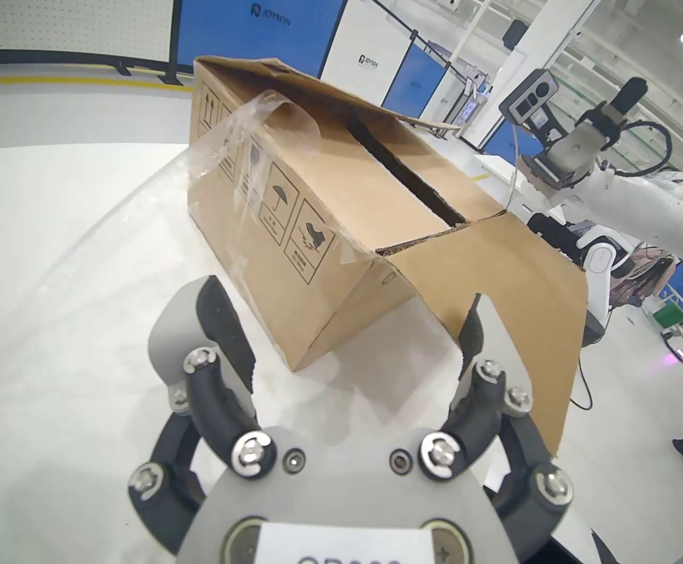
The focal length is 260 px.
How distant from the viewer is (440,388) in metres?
0.31

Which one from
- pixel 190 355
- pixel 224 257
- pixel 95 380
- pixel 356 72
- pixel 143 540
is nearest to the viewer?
pixel 190 355

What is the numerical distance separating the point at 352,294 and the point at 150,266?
0.21 metres

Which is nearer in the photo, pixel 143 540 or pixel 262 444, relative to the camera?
pixel 262 444

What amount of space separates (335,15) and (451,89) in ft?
11.34

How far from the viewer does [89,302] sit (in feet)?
0.67

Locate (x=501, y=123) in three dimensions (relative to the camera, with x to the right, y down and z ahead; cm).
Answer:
(385.7, -400.9, 618.1)

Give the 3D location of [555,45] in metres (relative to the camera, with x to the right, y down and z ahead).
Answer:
(4.412, -5.059, 4.801)

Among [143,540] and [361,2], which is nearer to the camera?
[143,540]

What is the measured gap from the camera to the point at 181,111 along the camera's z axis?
1619 mm

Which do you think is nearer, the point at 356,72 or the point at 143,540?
the point at 143,540

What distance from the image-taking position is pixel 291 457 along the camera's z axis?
6.2 centimetres

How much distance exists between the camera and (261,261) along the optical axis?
0.22 m

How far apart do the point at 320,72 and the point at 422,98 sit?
2468 mm

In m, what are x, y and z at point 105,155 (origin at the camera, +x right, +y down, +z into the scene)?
(-0.309, -0.161, 0.303)

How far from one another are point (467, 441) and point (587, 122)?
0.39m

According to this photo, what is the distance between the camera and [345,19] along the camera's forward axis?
2332mm

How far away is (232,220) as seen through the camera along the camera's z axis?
0.768 ft

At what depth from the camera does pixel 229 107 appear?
0.19m

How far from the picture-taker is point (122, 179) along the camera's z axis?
0.29m

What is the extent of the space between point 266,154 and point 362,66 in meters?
3.69

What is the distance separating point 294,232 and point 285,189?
29 millimetres

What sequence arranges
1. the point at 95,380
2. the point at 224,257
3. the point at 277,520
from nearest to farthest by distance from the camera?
the point at 277,520
the point at 95,380
the point at 224,257
